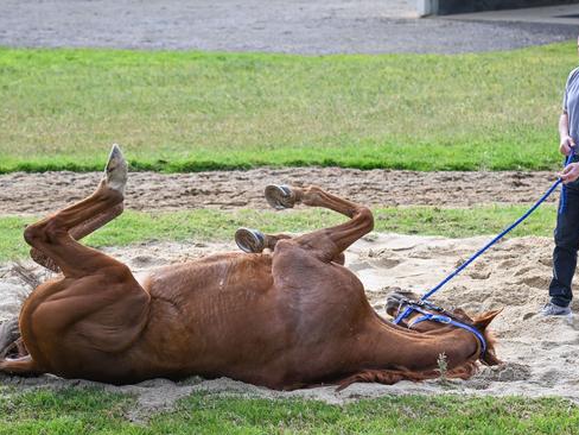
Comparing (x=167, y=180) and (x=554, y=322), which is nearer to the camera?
(x=554, y=322)

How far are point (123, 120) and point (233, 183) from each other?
817 centimetres

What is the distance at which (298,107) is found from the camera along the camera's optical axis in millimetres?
33500

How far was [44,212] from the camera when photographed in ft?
72.5

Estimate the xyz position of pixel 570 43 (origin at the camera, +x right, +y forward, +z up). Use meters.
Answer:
(5.46, 44.52, 3.38)

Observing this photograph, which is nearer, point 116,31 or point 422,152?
point 422,152

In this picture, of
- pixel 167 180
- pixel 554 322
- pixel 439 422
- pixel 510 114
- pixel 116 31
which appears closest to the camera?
pixel 439 422

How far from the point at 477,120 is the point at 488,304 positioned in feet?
49.8

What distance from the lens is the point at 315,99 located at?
34685 mm

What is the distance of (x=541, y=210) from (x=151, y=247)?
177 inches

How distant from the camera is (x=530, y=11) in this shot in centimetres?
5764

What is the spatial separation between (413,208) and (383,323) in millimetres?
8750

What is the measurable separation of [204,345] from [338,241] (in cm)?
130

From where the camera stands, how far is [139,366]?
40.6ft

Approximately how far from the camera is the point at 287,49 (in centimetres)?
4485

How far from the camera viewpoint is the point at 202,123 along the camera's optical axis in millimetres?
31667

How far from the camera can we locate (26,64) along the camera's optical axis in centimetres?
4179

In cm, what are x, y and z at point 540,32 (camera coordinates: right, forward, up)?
(531, 4846, 390)

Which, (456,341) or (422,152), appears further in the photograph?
(422,152)

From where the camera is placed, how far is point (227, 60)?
42.2 meters

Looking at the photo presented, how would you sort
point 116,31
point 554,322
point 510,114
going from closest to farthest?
1. point 554,322
2. point 510,114
3. point 116,31

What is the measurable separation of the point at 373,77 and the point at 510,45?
747 cm

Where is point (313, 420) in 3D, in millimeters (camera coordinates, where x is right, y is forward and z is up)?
(123, 11554, -1020)
